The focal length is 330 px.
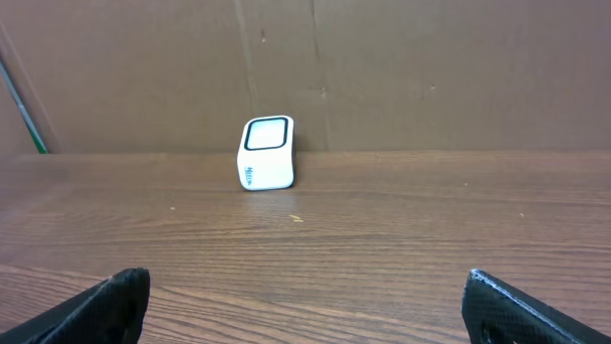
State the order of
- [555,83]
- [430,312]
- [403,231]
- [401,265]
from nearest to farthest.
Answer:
[430,312] → [401,265] → [403,231] → [555,83]

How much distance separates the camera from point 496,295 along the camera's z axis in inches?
3.11

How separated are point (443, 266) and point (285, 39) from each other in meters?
0.456

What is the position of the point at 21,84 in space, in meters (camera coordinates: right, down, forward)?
(-0.752, -0.230, 0.848)

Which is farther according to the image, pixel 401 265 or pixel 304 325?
pixel 401 265

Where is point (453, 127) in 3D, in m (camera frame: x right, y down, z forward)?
(0.260, -0.079, 0.570)

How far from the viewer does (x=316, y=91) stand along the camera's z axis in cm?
61.4

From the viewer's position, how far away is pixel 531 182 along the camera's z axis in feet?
1.513

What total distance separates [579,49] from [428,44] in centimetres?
21.0

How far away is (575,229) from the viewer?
14.35 inches

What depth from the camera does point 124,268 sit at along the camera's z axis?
15.92 inches

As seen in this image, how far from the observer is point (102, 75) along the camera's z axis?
2.470 feet

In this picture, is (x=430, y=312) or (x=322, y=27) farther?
(x=322, y=27)

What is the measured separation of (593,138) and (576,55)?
0.138m

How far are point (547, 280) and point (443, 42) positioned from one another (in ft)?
1.225

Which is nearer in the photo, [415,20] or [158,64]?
[415,20]

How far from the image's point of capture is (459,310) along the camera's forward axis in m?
0.291

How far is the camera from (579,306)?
0.921ft

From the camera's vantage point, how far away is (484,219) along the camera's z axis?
1.315 ft

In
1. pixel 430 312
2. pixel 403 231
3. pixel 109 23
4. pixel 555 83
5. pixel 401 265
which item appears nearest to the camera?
pixel 430 312

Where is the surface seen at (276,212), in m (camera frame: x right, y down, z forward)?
(-0.042, 0.059, 0.475)

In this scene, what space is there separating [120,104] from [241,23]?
0.388m

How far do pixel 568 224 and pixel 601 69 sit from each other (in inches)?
10.62
